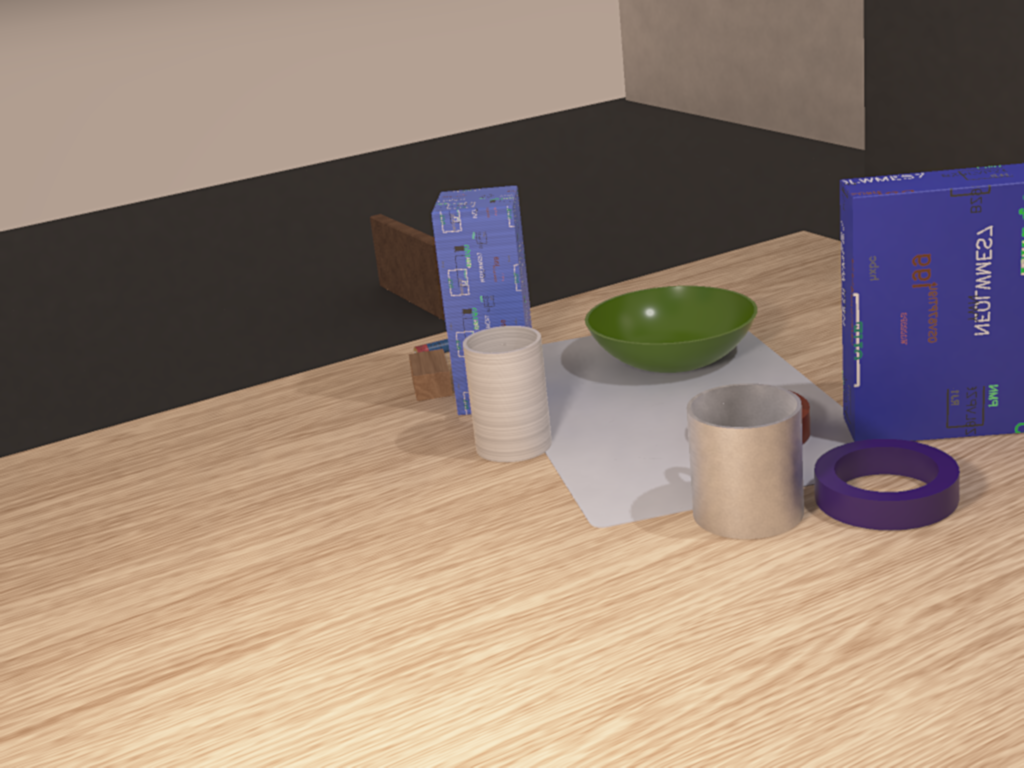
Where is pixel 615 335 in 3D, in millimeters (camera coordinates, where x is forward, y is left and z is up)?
(1364, -104, 49)

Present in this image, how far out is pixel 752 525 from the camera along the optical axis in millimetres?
990

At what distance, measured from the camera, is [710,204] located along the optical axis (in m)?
4.547

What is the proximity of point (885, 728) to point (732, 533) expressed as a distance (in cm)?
24.0

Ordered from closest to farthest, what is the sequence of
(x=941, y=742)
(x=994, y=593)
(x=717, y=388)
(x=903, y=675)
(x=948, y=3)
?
(x=941, y=742)
(x=903, y=675)
(x=994, y=593)
(x=717, y=388)
(x=948, y=3)

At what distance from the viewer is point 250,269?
440.1 cm

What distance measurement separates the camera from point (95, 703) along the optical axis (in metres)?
0.887

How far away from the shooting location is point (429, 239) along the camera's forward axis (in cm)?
369.8

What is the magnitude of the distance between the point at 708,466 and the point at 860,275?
20.9 cm

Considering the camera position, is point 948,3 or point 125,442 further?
point 948,3

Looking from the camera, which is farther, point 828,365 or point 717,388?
point 828,365

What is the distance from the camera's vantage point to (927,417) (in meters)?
1.106

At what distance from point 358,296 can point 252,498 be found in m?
2.899

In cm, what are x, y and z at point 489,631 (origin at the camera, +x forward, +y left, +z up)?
(91.8, 1.5, -16.7)

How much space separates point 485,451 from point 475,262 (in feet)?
0.559

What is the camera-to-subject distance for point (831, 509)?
1008 millimetres

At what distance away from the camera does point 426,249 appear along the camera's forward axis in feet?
12.127
